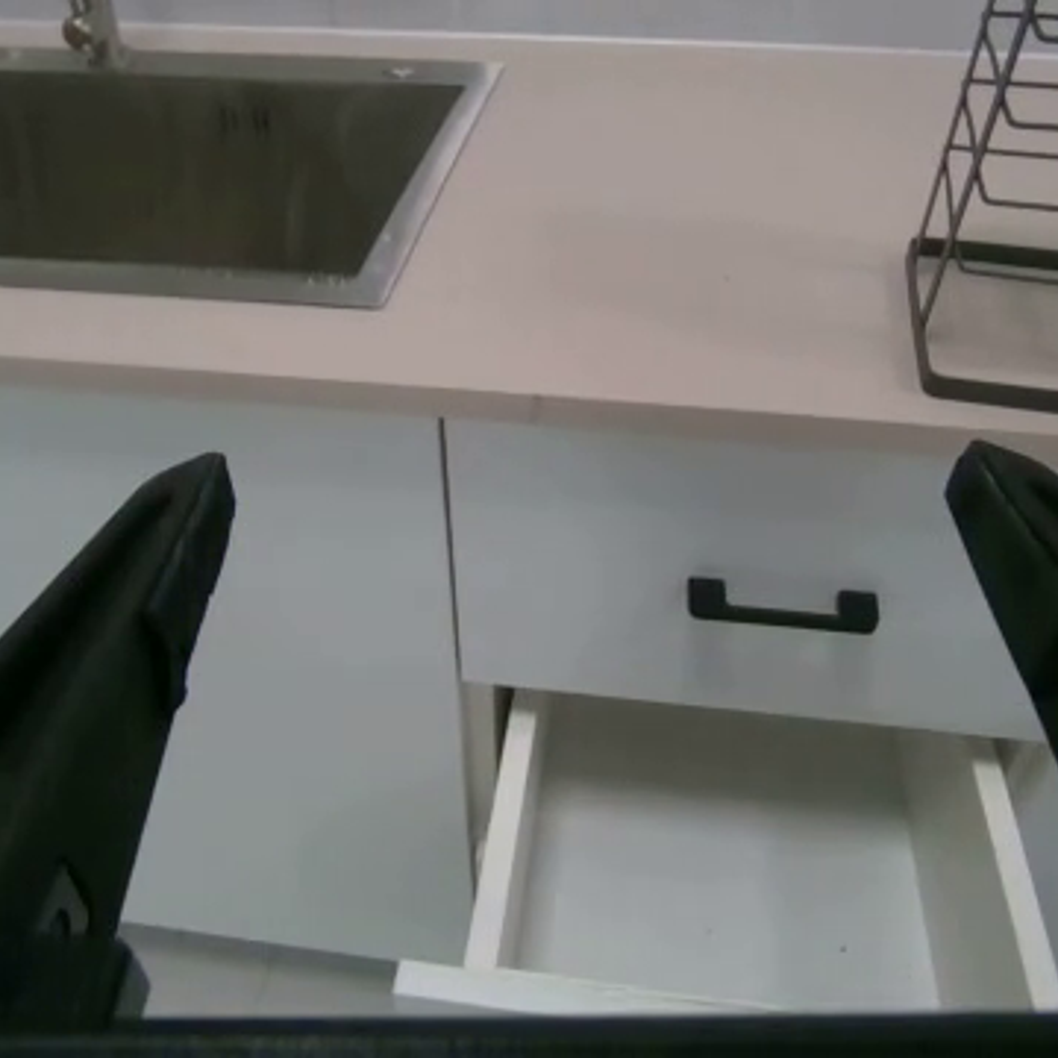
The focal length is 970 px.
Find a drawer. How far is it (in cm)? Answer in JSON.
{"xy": [750, 862], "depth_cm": 69.7}
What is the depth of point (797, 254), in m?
0.545
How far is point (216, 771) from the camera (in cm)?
69.4
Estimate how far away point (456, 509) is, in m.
0.503
